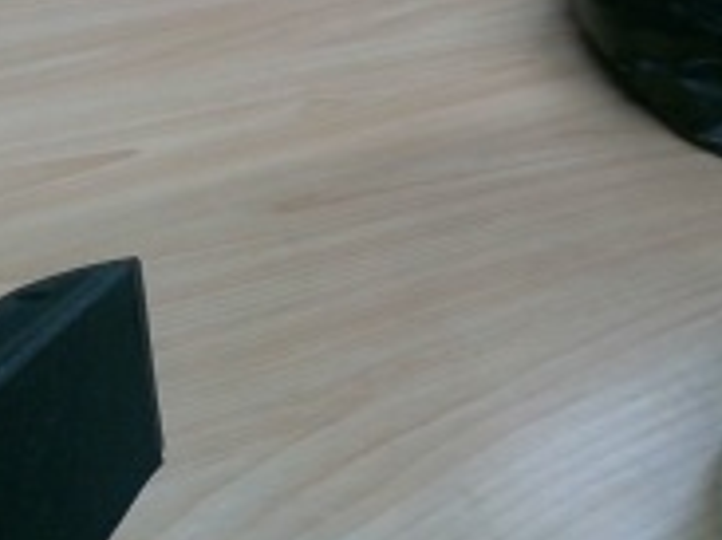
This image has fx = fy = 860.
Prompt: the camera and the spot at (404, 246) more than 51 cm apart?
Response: Nope.

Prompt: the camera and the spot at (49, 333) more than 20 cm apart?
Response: Nope.

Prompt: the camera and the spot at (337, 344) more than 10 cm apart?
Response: Yep.

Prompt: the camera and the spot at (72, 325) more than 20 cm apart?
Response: Nope.

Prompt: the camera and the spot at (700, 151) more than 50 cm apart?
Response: Nope.

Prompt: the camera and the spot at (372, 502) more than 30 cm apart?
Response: Nope.

